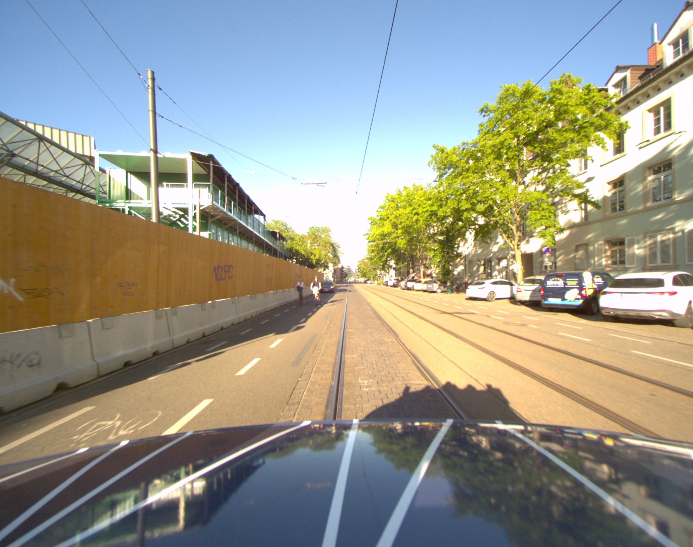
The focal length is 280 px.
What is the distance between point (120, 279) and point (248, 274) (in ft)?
21.8

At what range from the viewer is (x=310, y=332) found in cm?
909

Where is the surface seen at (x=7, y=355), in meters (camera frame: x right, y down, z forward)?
(-4.41, 1.08, 3.77)

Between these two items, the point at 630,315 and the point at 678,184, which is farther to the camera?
the point at 678,184

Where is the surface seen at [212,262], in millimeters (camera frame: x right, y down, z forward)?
(-4279, -325, 9096)

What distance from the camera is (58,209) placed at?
448 cm

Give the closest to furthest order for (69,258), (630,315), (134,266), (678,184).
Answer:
(69,258) → (134,266) → (630,315) → (678,184)

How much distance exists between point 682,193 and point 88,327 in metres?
20.9

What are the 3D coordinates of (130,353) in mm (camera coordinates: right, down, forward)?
(-4335, 1631, 5715)

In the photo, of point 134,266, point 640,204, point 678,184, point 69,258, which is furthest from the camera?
point 640,204

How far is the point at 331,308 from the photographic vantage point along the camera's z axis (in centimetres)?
1626

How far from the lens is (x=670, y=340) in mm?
7392

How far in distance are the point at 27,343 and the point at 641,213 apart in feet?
71.8

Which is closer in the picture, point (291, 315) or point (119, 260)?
point (119, 260)

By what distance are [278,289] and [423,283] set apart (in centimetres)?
2286

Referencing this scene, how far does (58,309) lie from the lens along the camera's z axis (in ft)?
14.6

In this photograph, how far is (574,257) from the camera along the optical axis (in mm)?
17504

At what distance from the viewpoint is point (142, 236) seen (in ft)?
20.2

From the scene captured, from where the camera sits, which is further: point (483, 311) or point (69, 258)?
point (483, 311)

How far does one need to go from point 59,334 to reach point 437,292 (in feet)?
94.7

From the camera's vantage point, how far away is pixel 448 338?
7.83m

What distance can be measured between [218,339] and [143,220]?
11.3 m

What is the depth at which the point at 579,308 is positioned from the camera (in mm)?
10631
